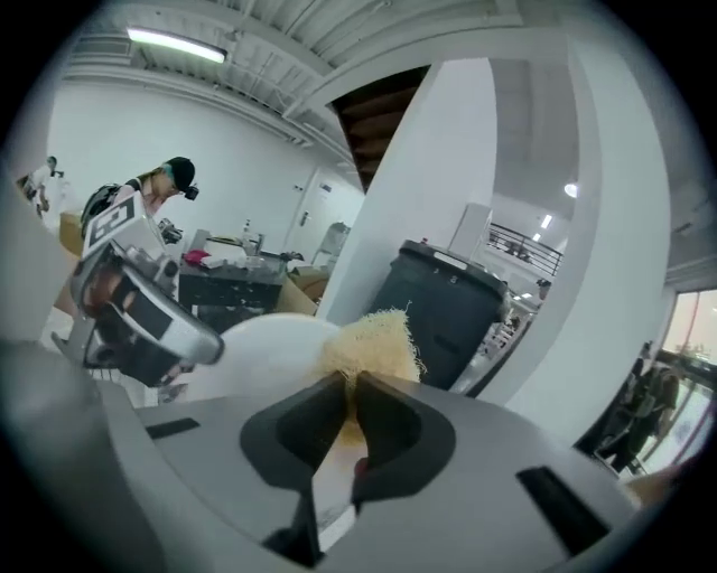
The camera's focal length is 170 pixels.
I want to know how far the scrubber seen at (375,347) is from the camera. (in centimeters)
around 10.6cm

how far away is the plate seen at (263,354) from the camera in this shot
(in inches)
around 4.3in

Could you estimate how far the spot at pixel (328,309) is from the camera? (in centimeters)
around 92.7cm

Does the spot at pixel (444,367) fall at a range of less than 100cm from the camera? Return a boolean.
true

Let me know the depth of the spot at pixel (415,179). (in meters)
around 0.866m

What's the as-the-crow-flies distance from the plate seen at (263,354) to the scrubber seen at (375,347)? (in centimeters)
around 8.0cm

